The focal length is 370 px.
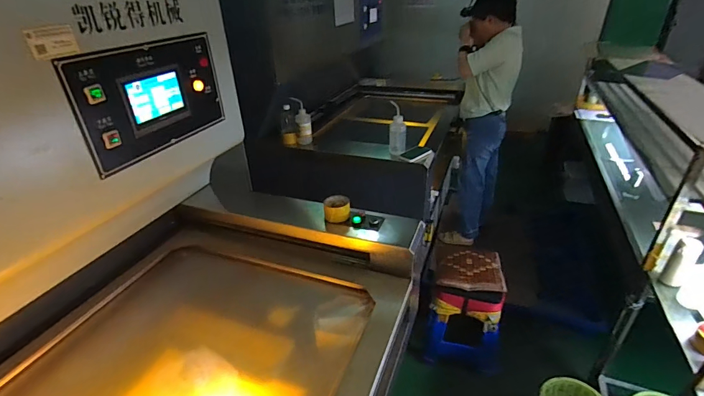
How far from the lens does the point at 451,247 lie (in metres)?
2.117

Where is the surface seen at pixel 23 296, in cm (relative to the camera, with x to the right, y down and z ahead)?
(-82.3, 24.7, 92.0)

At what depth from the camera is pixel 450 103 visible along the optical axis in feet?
9.100

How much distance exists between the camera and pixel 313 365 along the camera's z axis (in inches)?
41.21

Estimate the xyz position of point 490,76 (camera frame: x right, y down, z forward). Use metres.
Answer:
(0.806, -0.705, 2.130)

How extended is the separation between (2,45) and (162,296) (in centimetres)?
84.6

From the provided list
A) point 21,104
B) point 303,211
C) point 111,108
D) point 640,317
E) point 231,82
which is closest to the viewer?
point 21,104

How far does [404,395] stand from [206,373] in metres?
0.976

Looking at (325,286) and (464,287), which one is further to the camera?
(464,287)

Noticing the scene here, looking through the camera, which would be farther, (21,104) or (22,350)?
(22,350)

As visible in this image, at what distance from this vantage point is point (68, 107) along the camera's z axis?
758mm

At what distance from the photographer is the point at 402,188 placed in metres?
1.728

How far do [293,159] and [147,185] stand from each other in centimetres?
103.9

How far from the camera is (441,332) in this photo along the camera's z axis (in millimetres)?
1839

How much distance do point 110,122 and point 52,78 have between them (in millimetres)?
134

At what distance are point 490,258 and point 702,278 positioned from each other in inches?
30.53

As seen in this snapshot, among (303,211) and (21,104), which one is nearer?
(21,104)

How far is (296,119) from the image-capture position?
5.929 feet

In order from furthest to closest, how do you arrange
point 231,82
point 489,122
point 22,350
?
point 489,122
point 231,82
point 22,350

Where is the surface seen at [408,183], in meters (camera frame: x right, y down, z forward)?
(0.264, -0.065, 1.703)

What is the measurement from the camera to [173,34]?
0.967 m

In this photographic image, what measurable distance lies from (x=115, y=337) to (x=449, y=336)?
1430 millimetres

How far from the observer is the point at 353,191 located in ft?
6.141
